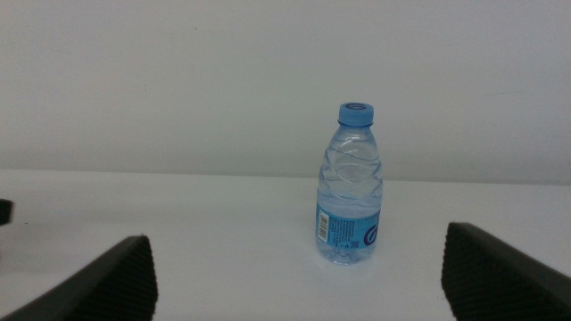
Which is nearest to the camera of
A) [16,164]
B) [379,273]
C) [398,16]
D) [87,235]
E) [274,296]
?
[274,296]

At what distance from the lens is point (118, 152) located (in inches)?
26.15

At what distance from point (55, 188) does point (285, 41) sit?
1.261 feet

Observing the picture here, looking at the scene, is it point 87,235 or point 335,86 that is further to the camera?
point 335,86

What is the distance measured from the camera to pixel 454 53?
22.89 inches

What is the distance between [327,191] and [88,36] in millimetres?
436

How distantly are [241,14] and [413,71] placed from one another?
262mm

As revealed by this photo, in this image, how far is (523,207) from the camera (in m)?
0.541

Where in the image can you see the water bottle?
(351,193)

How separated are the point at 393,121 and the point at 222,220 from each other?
0.308 m

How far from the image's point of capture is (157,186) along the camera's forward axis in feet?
1.920

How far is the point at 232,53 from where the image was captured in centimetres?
59.2

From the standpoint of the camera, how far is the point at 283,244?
465 mm

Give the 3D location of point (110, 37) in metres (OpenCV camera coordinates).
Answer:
(-0.245, -0.182, 0.587)

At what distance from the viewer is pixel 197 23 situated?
57.6cm

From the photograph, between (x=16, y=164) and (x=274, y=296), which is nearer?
(x=274, y=296)

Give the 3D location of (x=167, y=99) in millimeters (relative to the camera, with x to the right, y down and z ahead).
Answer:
(-173, -97, 625)

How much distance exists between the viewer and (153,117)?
63.7cm
